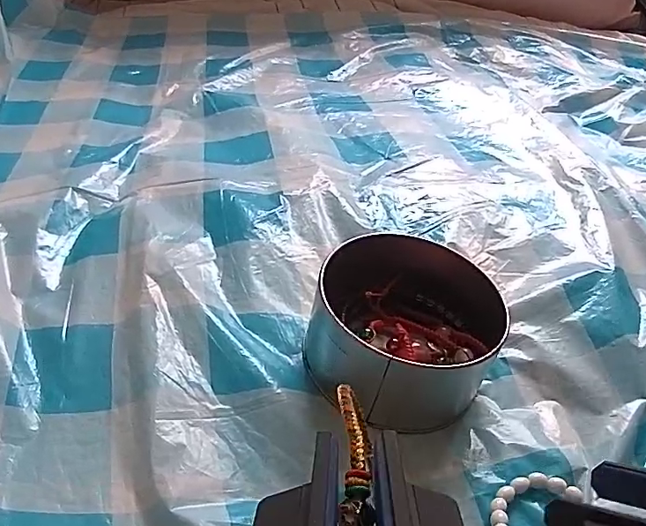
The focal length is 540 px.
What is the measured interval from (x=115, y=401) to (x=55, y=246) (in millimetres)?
127

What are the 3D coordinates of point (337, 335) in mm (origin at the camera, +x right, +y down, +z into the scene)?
(7, 32, 241)

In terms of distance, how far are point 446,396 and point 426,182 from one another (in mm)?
217

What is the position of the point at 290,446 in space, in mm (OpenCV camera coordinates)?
(-15, 82, 236)

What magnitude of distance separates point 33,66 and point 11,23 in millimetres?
101

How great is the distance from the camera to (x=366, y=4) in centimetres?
79.1

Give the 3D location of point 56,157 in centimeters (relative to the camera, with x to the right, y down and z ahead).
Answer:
(-22.2, -9.1, 41.0)

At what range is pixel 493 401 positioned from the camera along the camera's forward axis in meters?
0.279

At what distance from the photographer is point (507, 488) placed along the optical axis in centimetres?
22.3

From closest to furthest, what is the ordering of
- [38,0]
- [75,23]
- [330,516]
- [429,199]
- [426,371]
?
[330,516] → [426,371] → [429,199] → [38,0] → [75,23]

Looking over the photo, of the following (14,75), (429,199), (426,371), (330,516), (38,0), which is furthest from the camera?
(38,0)

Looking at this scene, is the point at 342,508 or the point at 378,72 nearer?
the point at 342,508

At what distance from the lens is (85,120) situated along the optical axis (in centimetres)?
47.1

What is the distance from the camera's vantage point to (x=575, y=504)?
179 mm

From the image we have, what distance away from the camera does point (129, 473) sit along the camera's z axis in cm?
21.4

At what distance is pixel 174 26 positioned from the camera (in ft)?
2.319

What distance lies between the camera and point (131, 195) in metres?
0.366

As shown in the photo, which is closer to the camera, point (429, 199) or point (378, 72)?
point (429, 199)

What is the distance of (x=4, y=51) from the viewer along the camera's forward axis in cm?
49.5

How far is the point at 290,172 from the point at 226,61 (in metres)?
0.298

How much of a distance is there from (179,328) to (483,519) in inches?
6.93

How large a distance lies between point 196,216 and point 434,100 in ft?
1.084
